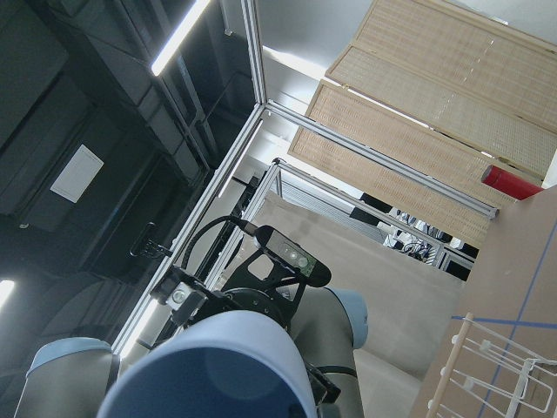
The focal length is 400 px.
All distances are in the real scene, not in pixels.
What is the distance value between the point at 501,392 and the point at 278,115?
1.070 metres

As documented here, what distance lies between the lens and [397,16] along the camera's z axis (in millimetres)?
2033

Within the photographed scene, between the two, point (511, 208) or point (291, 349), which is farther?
point (511, 208)

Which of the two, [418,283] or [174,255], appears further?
[418,283]

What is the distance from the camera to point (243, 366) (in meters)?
0.271

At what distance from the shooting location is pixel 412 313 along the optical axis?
5.737 feet

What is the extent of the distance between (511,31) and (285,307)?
216.3 cm

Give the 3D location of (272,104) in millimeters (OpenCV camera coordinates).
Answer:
(-21, -374, 1464)

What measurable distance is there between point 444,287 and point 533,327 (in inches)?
36.84

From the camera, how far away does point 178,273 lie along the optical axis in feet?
1.016

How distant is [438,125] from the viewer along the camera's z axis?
1.824 meters

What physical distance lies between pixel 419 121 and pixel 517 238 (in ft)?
2.827

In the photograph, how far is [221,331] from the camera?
0.201 m

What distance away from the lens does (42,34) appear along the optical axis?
8.895 ft

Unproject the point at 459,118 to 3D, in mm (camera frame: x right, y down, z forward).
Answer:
(826, -406, 1837)

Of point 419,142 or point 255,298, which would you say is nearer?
point 255,298

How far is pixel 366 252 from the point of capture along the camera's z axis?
1.845 m

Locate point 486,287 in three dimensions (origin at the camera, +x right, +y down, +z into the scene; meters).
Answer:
(0.606, 0.233, 1.167)

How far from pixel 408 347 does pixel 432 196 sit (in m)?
0.664

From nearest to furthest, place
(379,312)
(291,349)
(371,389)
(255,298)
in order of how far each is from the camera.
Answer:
(291,349)
(255,298)
(371,389)
(379,312)

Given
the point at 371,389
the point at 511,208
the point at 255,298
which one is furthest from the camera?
the point at 371,389

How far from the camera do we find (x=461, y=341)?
0.760 meters

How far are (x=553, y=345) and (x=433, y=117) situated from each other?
4.205 ft
